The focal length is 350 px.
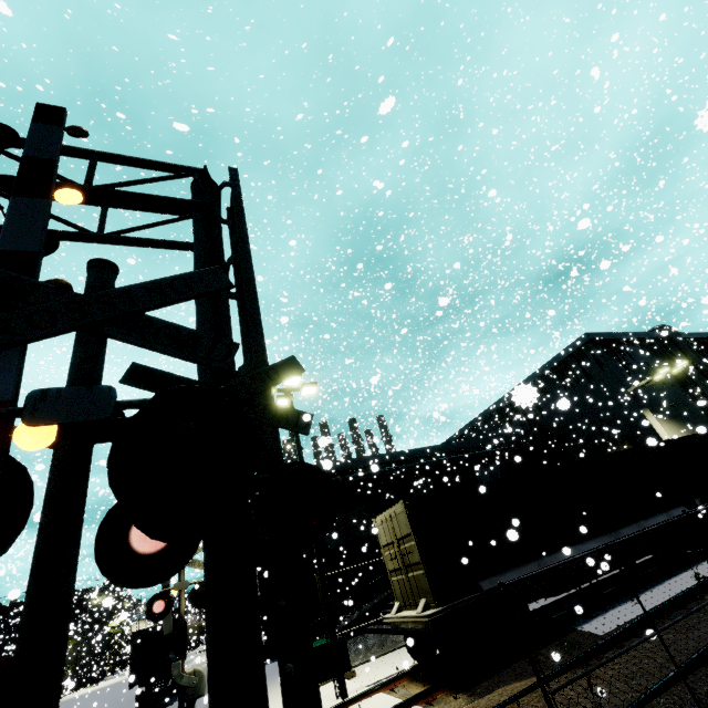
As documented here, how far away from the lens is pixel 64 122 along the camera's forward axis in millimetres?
3695

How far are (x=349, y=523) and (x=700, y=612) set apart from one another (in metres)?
21.5

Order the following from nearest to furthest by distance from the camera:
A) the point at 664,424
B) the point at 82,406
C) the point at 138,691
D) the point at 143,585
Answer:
the point at 82,406 < the point at 143,585 < the point at 138,691 < the point at 664,424

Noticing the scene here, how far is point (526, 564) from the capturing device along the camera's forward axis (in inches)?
403

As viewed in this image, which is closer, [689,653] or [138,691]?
[689,653]

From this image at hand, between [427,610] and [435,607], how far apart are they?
256mm

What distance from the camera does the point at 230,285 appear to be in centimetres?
289

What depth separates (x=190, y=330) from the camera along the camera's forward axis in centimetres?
257

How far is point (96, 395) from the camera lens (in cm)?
207

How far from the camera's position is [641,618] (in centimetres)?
804

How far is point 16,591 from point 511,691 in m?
9.23

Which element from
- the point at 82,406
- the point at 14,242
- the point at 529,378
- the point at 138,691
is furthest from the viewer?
the point at 529,378

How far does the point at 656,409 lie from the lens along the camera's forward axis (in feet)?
100

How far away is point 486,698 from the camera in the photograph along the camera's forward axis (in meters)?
7.09

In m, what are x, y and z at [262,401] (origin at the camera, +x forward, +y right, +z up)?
(3.62, -0.93, -0.48)

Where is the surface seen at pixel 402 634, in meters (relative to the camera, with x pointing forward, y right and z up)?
(16.38, 2.23, -12.97)

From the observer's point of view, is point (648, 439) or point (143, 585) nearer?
point (143, 585)

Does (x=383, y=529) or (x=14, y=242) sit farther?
(x=383, y=529)

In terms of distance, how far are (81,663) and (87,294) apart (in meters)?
75.6

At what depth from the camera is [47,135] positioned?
3.44m

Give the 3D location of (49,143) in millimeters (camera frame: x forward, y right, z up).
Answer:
(3391, -2919, 2018)

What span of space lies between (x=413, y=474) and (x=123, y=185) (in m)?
28.2

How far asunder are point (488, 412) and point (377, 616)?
28559 mm
